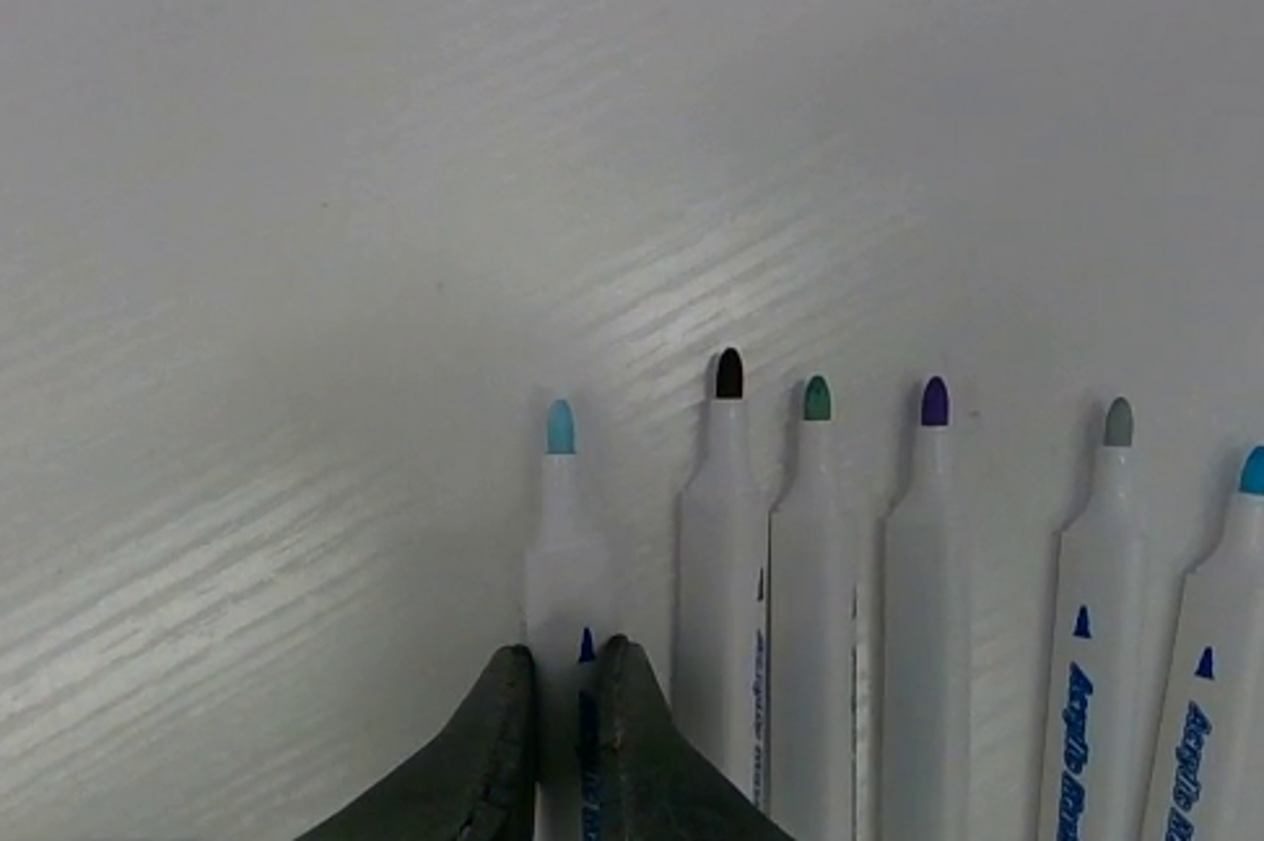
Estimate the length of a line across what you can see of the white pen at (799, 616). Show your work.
Physical size ≈ 1.3 cm
Edges: (769, 616), (855, 616)
Size in pixels = 855 - 769 = 86 px
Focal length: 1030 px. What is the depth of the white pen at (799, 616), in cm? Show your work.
Distance = focal length · physical size / size in pixels = 1030 · 1.3 / 86 = 15.6 cm
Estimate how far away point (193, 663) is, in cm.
14.9
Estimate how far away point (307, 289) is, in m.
0.145
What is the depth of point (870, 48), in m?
0.149
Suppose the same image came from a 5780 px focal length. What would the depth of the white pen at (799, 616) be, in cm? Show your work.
Distance = focal length · physical size / size in pixels = 5780 · 1.3 / 86 = 87.4 cm
